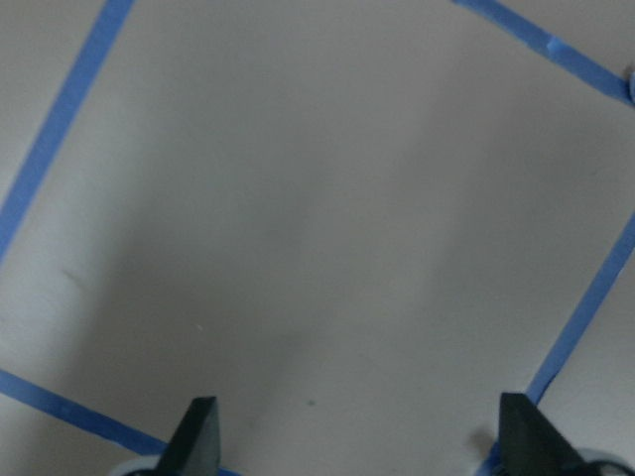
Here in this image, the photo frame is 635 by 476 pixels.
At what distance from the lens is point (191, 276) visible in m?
0.200

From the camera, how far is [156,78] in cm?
19.0

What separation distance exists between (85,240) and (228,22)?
0.109 metres

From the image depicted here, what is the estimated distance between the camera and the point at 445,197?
205 mm

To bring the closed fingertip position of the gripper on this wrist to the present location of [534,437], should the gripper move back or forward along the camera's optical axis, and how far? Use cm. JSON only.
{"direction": "back", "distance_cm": 4.0}

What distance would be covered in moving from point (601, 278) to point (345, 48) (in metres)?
0.158

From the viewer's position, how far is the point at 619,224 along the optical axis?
21.4 centimetres

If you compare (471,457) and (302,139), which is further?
(471,457)

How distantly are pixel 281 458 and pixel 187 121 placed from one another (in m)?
0.157

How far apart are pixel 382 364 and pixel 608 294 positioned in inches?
4.43

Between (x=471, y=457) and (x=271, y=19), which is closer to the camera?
(x=271, y=19)

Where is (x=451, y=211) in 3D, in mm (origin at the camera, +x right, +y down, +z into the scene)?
(59, -13, 206)

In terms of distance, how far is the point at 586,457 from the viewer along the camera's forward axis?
0.226 metres

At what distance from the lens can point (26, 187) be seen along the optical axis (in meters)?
0.191

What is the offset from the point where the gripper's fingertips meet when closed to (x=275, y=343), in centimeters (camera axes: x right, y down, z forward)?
(-3.3, -1.1, 4.6)

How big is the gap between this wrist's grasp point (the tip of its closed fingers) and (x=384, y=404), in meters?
0.060

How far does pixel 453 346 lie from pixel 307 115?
4.89 inches

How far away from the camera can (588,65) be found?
0.670ft

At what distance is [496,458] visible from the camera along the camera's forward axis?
222 millimetres

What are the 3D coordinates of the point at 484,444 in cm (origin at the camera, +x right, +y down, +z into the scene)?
(7.9, 9.8, 22.1)

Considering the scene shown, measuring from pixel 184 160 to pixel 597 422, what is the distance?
0.760 feet

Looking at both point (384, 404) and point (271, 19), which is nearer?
point (271, 19)

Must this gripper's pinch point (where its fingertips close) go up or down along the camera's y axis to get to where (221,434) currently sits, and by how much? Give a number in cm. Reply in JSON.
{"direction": "down", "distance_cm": 3.1}

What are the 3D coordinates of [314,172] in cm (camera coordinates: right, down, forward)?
(-0.3, -2.9, 19.9)

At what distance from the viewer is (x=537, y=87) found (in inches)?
8.00
